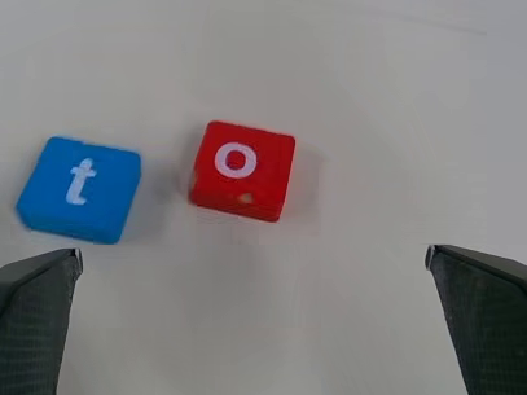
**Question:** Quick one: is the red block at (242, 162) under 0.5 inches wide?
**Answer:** No.

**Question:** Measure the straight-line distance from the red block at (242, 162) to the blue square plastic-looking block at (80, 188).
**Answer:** 2 inches.

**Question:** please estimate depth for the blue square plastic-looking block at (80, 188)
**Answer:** 6 inches.

